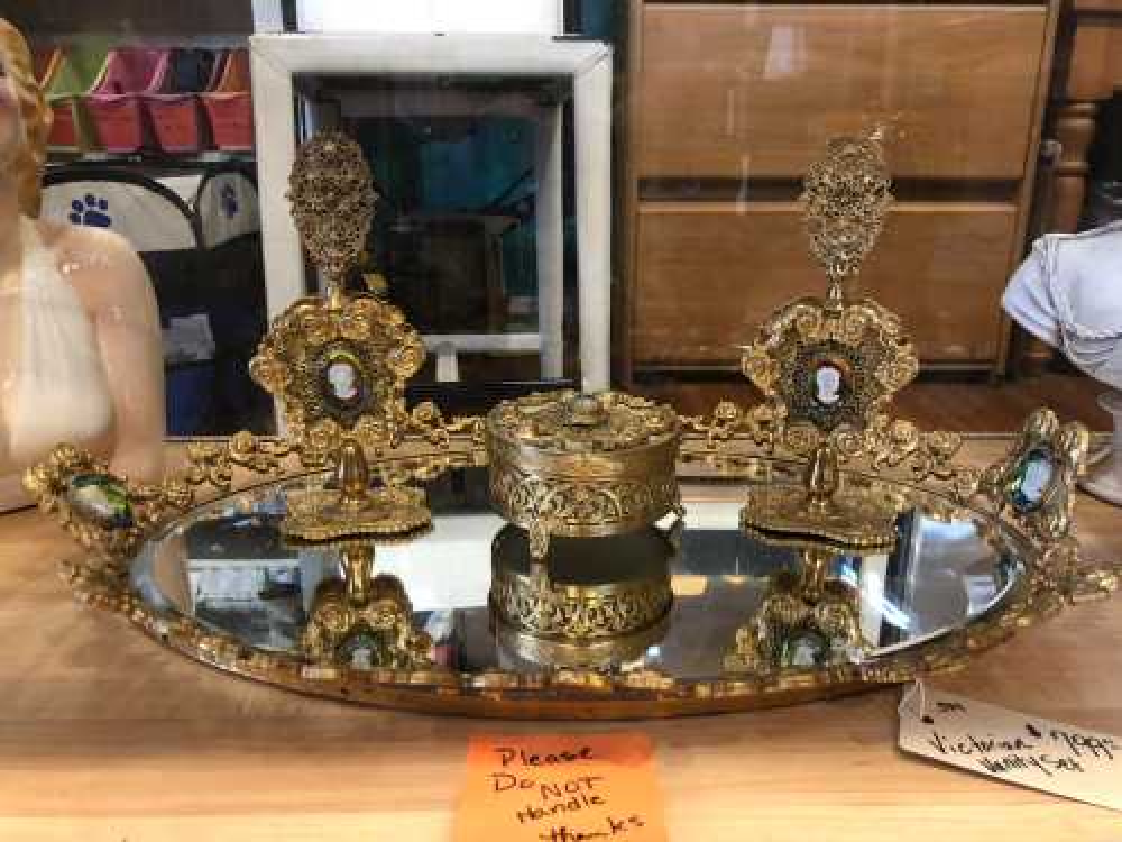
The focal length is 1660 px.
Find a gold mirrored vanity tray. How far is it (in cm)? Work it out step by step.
Location: (642, 672)
Edge pixels: (86, 600), (1109, 582)
Size in the image = sqrt((1109 - 86)^2 + (600 - 582)^2) = 1023 px
True size ≈ 46.6 cm
Depth = focal length * true size / size in the image = 1660 * 46.6 / 1023 = 75.6 cm
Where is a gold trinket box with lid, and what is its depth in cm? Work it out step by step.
Location: (582, 463)
Edge pixels: (490, 465), (676, 459)
Size in the image = sqrt((676 - 490)^2 + (465 - 459)^2) = 186 px
True size ≈ 8.4 cm
Depth = focal length * true size / size in the image = 1660 * 8.4 / 186 = 75.0 cm
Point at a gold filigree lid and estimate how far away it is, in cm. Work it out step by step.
Location: (584, 423)
Edge pixels: (488, 421), (676, 423)
Size in the image = sqrt((676 - 488)^2 + (423 - 421)^2) = 188 px
True size ≈ 8.6 cm
Depth = focal length * true size / size in the image = 1660 * 8.6 / 188 = 75.9 cm
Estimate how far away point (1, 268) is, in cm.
86.3
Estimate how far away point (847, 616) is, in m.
0.75
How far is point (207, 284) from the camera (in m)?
1.04
